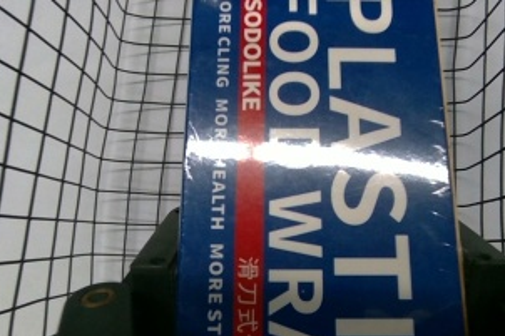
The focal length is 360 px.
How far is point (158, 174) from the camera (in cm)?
15.3
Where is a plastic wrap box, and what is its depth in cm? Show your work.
Location: (313, 168)
Edge pixels: (183, 200), (452, 200)
Apparent size = 452 - 183 = 269 px
True size ≈ 4.3 cm
Distance = focal length * true size / apparent size = 360 * 4.3 / 269 = 5.8 cm
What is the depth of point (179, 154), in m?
0.153
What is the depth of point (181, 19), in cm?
16.0
